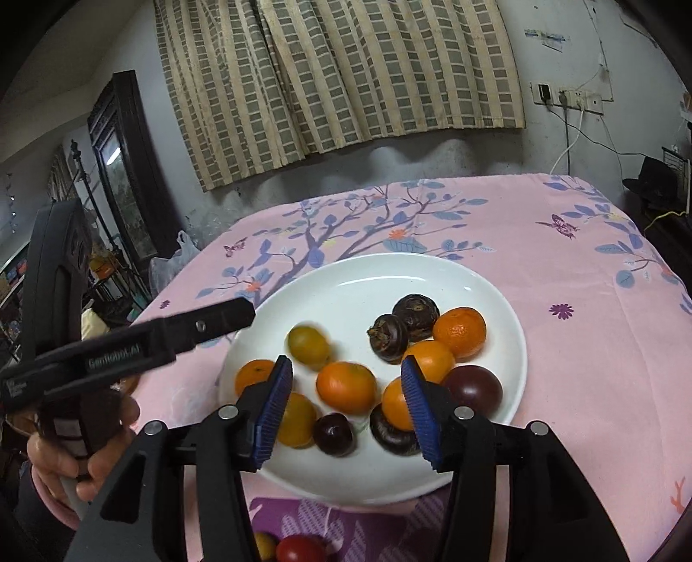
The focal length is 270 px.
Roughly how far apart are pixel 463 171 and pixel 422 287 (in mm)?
829

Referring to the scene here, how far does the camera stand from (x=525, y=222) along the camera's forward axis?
0.329m

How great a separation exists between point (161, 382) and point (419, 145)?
1020 millimetres

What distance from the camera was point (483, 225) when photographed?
35.4 centimetres

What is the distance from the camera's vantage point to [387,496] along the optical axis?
0.360 feet

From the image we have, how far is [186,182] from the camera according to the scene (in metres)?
1.224

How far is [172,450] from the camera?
0.059 m

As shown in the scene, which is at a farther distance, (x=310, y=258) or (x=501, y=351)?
(x=310, y=258)

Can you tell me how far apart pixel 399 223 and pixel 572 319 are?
0.295 metres

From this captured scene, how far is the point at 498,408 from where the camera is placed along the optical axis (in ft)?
0.448

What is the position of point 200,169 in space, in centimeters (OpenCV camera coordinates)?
(-72.6, -61.9, 106.8)

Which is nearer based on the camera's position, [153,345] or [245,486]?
[153,345]

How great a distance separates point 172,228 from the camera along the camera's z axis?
1332mm

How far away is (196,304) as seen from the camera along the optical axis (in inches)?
15.57

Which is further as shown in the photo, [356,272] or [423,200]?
[423,200]

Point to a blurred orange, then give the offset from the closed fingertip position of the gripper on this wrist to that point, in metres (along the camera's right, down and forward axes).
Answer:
(346,386), offset (-0.002, 0.024, 0.040)

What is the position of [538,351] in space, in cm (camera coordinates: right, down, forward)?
(15.9, 4.7, 17.7)

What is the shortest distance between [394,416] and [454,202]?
41.2 centimetres
